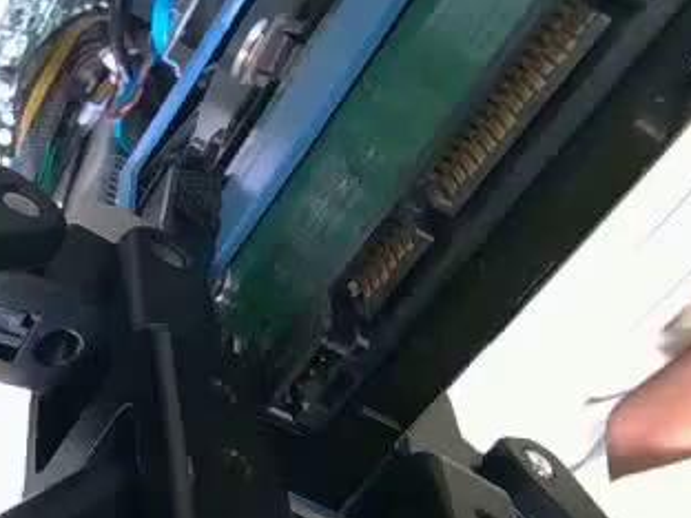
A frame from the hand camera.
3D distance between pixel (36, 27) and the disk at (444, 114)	35.1 cm
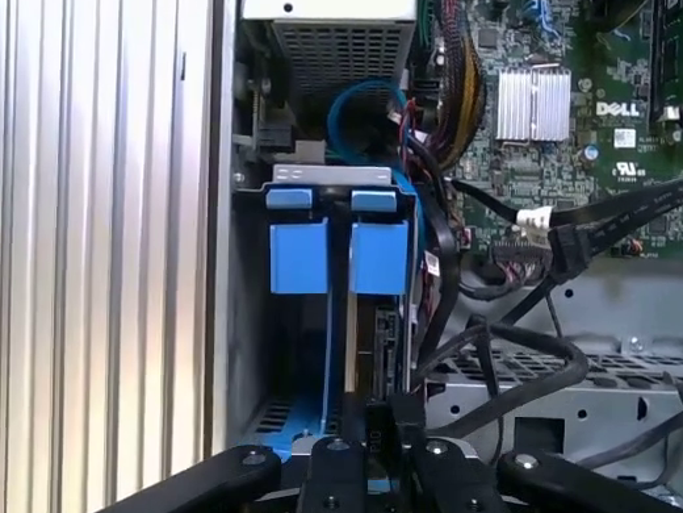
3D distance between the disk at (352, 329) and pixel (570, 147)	20.8 cm
